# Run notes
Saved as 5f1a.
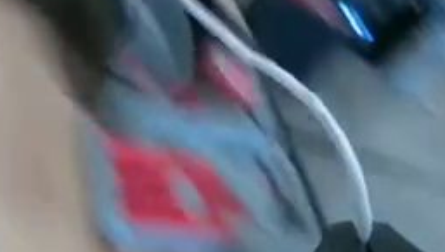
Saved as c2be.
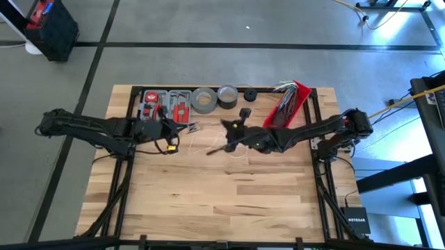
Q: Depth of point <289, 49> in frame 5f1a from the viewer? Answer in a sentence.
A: It's about 2.37 metres away.
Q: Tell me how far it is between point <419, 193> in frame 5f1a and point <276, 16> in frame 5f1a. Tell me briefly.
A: Roughly 1.16 metres.
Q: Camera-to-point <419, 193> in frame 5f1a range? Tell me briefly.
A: Roughly 2.64 metres from the viewpoint.
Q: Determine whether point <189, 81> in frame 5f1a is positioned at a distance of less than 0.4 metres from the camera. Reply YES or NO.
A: NO.
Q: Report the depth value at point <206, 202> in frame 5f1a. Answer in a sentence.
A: The depth is 0.44 metres.
